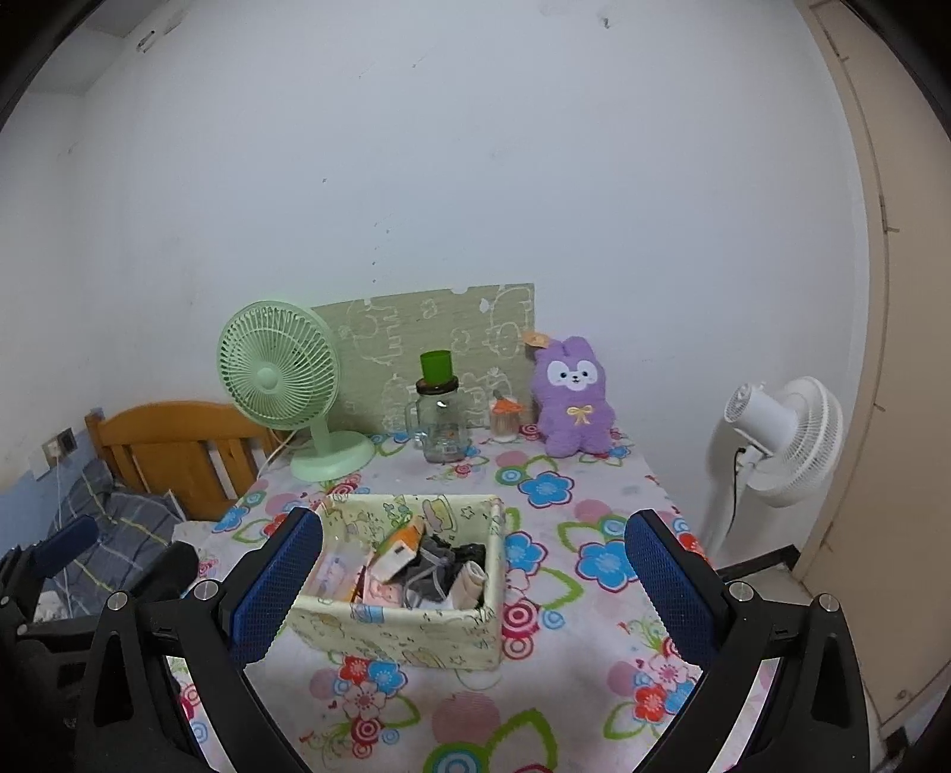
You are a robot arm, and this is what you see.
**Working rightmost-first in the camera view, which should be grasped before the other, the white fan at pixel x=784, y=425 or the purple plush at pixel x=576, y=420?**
the white fan

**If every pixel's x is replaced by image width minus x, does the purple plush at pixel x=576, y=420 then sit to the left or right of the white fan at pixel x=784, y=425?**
right

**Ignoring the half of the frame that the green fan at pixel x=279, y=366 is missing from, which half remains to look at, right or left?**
left

